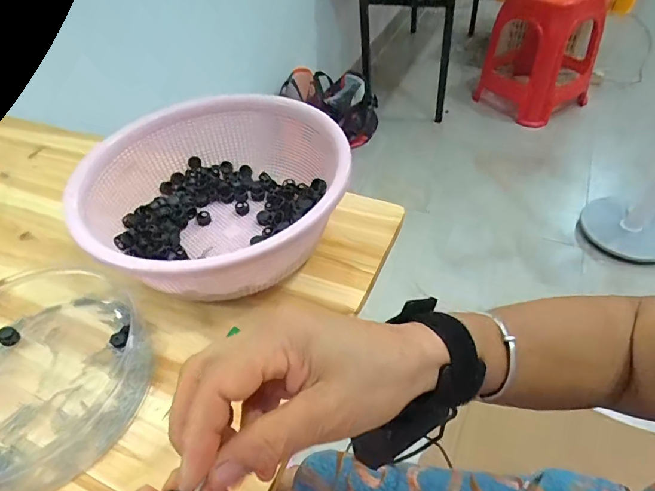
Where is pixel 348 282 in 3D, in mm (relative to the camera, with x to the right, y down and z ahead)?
(22, 39, 461)

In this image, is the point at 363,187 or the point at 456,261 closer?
the point at 456,261

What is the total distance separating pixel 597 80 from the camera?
6.837 feet

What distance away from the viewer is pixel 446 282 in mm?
1379

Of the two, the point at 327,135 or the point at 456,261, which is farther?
the point at 456,261

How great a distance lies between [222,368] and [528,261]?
1390mm

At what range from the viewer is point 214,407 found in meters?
0.19

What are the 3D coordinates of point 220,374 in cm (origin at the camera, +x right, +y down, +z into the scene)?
(-4.8, 5.7, 19.6)

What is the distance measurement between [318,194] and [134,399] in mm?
271

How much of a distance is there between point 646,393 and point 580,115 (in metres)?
2.36

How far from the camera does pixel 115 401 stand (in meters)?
0.38

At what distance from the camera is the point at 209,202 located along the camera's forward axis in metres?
0.55

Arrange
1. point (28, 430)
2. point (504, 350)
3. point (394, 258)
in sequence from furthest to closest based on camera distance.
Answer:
point (394, 258)
point (28, 430)
point (504, 350)

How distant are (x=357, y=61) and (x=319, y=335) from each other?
6.852 ft

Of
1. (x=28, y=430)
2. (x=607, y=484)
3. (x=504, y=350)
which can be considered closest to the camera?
(x=504, y=350)

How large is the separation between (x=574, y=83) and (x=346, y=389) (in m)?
2.29

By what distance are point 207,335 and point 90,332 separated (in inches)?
4.66

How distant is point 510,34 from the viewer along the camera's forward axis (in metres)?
1.97

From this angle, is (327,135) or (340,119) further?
(340,119)

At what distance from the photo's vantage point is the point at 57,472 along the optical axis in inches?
13.77

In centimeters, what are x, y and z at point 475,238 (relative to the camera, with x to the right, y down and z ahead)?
(54.5, -2.8, 162.1)

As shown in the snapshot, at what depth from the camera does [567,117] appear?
2.24 meters

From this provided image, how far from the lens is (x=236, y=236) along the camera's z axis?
51.5 cm
